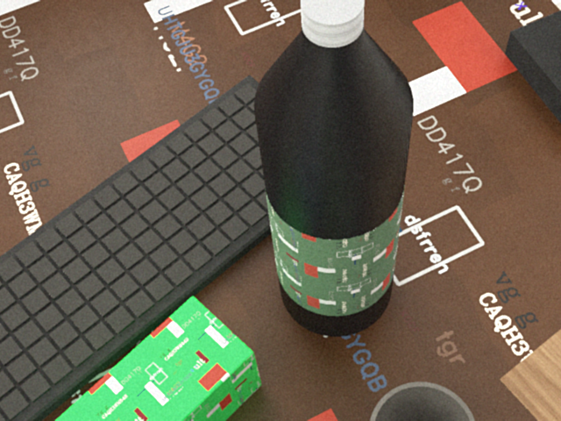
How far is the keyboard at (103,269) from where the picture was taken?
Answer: ~67.1 centimeters
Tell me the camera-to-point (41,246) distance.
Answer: ~68.8 centimeters
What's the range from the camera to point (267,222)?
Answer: ~68.7 centimeters
